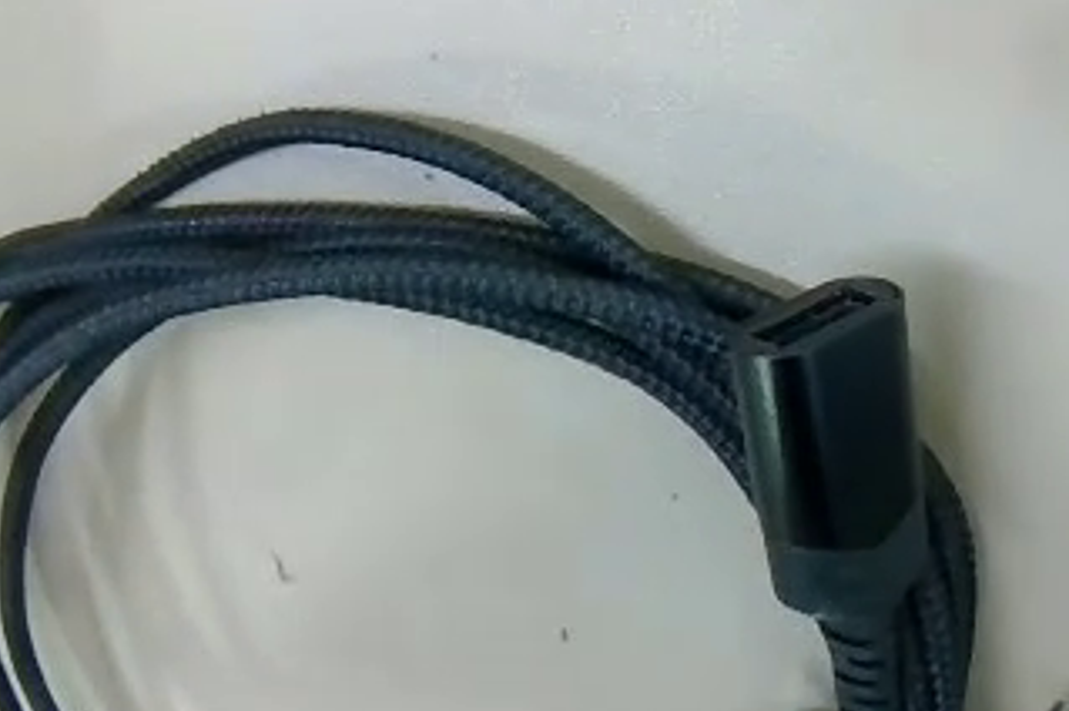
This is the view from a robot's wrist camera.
Should someone behind the camera, looking the same way, grab the black plug with their left or right hand if they want to reach across their body?
left
Would pulling the black plug to the left bring it closer to the centre of the photo?
yes
